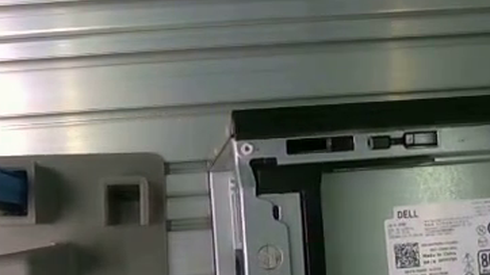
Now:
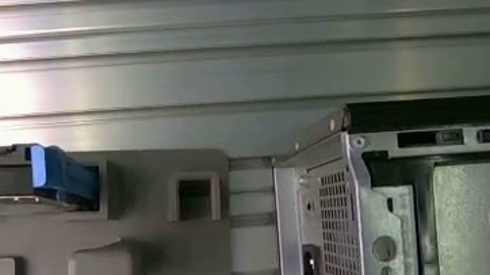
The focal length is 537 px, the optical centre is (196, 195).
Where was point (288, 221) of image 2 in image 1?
[224, 225]
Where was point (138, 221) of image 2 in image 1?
[74, 225]
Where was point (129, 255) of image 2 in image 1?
[26, 263]
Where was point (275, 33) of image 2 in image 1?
[213, 36]
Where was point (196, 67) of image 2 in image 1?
[134, 70]
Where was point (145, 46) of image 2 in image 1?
[83, 50]
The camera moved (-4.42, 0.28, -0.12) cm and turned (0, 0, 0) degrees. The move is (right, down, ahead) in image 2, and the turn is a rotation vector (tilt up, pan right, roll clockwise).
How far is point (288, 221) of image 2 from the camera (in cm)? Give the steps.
In image 1: (224, 225)
Lens distortion: small
With the camera's turn undone = (224, 225) rotated by (0, 0, 0) degrees = (224, 225)
Disparity in x = 224 - 288 = -64 px
Pixels from centre = 224 - 196 = 28 px
Depth = (focal length × move right - pixels from centre × move ahead) / disparity = (537 × (-4.42) - 28 × (-0.12)) / (-64) = (-2373.54 - (-3.36)) / (-64) = -2370.18 / (-64) = 37.0 cm
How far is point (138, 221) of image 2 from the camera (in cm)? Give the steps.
In image 1: (74, 225)
Lens distortion: small
With the camera's turn undone = (74, 225) rotated by (0, 0, 0) degrees = (74, 225)
Disparity in x = 74 - 138 = -64 px
Pixels from centre = 74 - 196 = -122 px
Depth = (focal length × move right - pixels from centre × move ahead) / disparity = (537 × (-4.42) - (-122) × (-0.12)) / (-64) = (-2373.54 - 14.64) / (-64) = -2388.18 / (-64) = 37.3 cm
